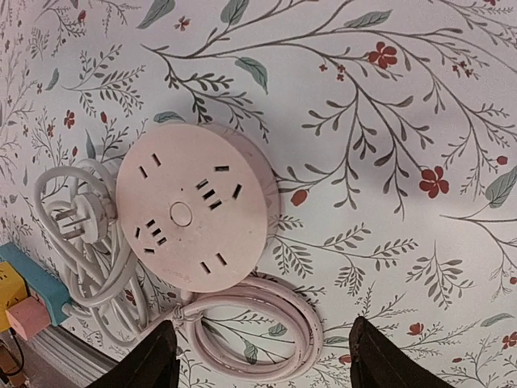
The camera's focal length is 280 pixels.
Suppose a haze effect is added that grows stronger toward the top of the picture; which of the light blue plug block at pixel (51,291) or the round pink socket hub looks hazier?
The round pink socket hub

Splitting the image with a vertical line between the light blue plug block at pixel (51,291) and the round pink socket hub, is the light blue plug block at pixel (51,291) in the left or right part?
Left

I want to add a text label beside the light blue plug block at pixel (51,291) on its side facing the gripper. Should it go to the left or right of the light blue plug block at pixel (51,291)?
Right

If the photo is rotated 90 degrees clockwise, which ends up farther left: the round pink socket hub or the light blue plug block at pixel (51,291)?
The light blue plug block

